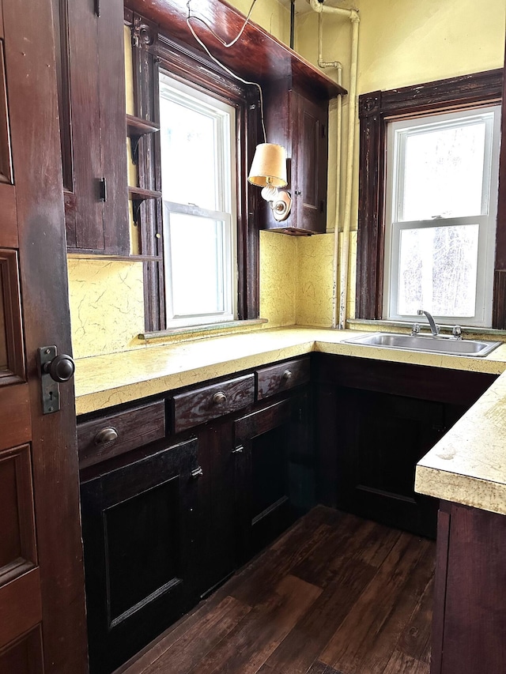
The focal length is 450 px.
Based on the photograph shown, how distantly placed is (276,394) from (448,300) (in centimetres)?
122

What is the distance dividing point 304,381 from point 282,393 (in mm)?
182

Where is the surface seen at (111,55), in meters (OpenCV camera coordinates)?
(-0.45, -0.90, 1.44)

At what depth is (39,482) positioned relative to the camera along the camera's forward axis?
100 cm

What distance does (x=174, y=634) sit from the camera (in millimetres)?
1595

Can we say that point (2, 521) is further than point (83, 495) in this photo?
No

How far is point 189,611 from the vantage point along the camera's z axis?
169cm

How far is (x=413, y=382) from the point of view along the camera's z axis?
80.3 inches

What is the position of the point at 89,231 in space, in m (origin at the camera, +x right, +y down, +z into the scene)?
(-0.51, -0.33, 1.43)

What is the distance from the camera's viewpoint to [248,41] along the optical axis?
213 centimetres

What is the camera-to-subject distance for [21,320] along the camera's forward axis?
94 centimetres

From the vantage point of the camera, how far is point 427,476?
0.74m

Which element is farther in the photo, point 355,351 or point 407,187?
point 407,187

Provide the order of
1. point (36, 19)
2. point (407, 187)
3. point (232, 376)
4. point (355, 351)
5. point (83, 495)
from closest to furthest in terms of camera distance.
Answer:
point (36, 19) < point (83, 495) < point (232, 376) < point (355, 351) < point (407, 187)

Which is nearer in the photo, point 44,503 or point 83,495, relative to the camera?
point 44,503

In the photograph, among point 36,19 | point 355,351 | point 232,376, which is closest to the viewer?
point 36,19

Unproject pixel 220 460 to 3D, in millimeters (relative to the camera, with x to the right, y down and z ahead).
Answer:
(-124, 477, 1752)

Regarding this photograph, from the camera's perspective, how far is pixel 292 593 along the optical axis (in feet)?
5.94

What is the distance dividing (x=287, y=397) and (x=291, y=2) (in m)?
2.37

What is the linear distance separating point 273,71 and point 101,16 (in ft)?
4.10

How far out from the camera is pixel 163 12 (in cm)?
188

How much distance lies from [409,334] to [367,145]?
1.15 metres

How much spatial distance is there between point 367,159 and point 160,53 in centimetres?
131
